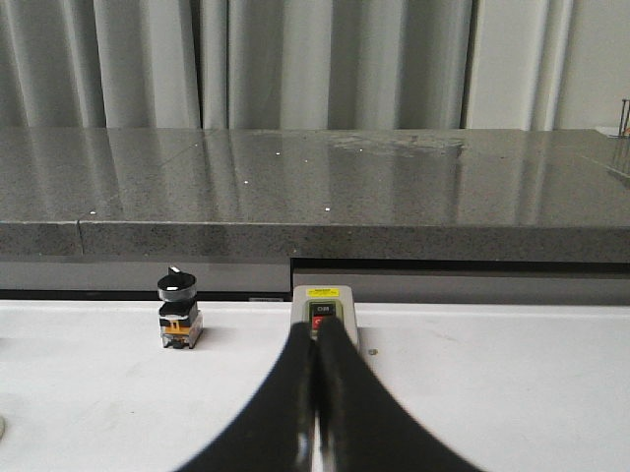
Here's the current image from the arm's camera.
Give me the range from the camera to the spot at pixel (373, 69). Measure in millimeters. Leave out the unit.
1120
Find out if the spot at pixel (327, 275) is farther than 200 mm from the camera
Yes.
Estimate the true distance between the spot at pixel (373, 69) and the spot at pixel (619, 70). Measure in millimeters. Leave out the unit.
518
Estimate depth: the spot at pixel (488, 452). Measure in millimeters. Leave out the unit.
345
